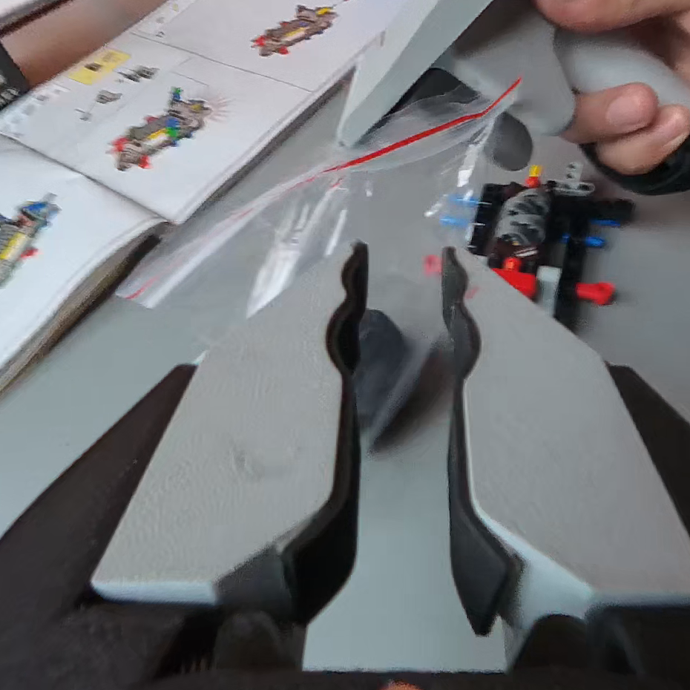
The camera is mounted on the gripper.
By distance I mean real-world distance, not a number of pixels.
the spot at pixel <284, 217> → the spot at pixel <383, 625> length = 5.7 inches
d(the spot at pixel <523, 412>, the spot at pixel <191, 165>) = 12.6 inches
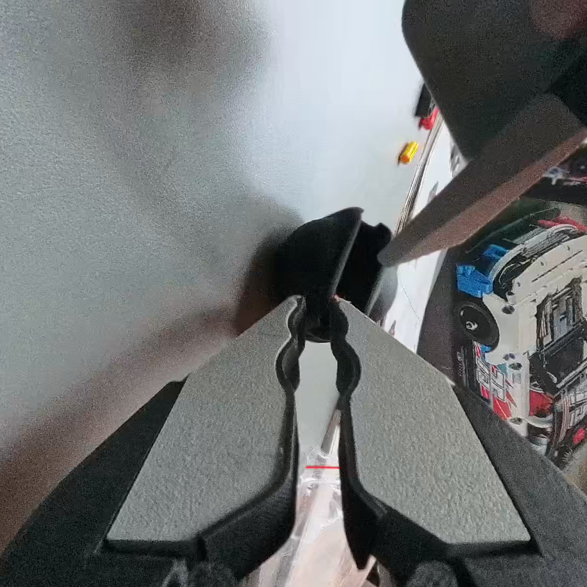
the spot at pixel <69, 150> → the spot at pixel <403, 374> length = 3.4 inches
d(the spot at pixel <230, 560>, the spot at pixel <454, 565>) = 1.3 inches
